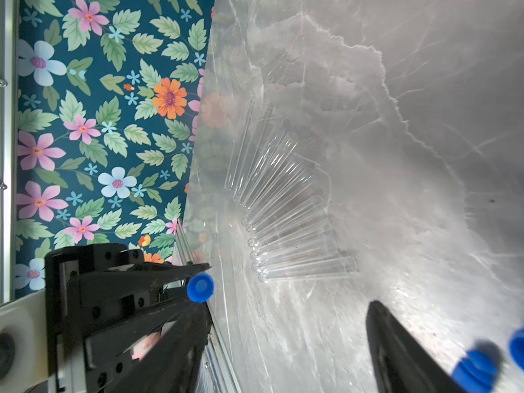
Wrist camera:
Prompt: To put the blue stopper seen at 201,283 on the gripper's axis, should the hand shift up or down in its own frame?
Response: down

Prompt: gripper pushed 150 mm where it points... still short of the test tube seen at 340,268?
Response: no

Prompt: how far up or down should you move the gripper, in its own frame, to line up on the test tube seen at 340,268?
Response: down by 63 mm

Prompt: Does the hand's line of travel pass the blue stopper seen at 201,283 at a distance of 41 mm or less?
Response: no

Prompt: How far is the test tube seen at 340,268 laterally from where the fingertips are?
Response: right by 52 mm

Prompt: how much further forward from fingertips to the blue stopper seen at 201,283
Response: 37 mm

